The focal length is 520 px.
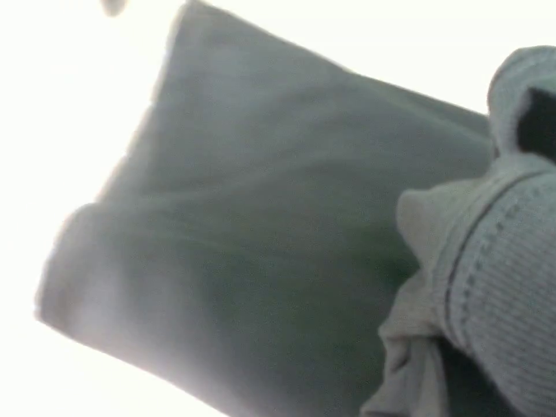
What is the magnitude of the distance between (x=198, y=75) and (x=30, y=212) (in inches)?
5.74

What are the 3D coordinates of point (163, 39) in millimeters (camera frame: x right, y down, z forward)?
(-79, -117, 364)

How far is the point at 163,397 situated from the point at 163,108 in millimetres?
182

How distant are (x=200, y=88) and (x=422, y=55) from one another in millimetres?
143

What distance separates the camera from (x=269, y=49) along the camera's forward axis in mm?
342

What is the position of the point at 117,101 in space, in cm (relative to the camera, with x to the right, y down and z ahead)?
(-11.0, -7.3, 35.8)

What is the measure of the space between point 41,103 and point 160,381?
0.21 metres

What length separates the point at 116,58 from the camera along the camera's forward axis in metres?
0.36

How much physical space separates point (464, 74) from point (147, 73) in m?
0.21

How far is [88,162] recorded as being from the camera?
0.35 m

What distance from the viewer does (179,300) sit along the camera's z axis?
300 mm

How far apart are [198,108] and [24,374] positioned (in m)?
0.20

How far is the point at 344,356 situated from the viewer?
0.28 metres

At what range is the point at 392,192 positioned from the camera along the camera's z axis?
0.30 meters

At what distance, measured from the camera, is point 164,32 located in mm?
365

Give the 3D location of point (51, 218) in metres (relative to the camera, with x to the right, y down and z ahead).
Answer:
(-0.150, 0.007, 0.346)

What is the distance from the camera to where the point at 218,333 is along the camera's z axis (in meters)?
0.29

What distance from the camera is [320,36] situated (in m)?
0.35
